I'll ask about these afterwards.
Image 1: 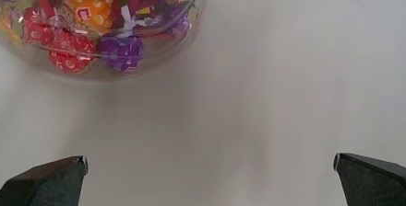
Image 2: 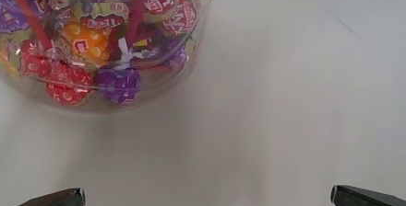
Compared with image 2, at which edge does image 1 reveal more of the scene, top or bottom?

bottom

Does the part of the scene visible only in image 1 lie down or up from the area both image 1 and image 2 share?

down

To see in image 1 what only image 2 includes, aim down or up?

up

